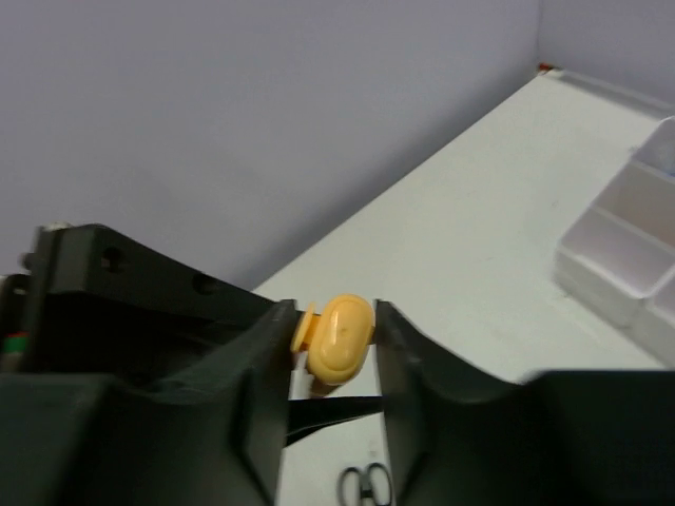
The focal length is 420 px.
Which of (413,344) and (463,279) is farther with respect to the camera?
(463,279)

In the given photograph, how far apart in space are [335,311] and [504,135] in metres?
0.610

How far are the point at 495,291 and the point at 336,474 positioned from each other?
10.86 inches

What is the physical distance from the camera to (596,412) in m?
0.031

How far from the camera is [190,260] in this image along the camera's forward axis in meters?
0.568

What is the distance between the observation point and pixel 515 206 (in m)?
0.554

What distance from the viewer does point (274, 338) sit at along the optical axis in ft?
0.349

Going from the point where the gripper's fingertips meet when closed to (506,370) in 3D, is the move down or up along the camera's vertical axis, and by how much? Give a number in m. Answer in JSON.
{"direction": "down", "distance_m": 0.107}

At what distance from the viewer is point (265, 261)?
25.34 inches

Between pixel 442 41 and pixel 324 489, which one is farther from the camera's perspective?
pixel 442 41

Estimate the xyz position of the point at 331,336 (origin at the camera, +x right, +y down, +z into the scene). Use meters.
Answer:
(-0.001, 0.021, 0.104)

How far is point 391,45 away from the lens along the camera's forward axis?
1.744ft

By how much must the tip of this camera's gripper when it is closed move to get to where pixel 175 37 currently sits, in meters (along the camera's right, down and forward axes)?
(-0.152, -0.226, 0.245)

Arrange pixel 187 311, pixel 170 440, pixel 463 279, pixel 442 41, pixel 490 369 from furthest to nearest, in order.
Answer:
pixel 442 41
pixel 463 279
pixel 490 369
pixel 187 311
pixel 170 440

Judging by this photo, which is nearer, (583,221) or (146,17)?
(146,17)

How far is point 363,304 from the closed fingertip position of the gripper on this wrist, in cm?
3.8

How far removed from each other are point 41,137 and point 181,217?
0.171 meters

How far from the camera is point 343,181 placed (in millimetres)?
629

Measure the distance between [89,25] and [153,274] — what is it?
1.102ft

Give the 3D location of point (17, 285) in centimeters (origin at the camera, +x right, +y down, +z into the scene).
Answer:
(-9.0, 1.0, 11.7)

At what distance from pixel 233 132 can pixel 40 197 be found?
0.692ft

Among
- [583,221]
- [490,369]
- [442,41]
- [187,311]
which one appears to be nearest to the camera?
[187,311]

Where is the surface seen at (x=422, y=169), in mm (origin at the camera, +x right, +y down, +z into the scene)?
(137, -128, 645)

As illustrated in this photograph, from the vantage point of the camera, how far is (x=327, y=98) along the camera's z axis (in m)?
0.527

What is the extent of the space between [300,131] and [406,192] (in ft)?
0.628

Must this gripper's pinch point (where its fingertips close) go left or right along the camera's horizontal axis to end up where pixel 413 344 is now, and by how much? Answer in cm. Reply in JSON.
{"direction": "right", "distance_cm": 1.9}

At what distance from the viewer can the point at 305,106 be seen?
51.7 centimetres
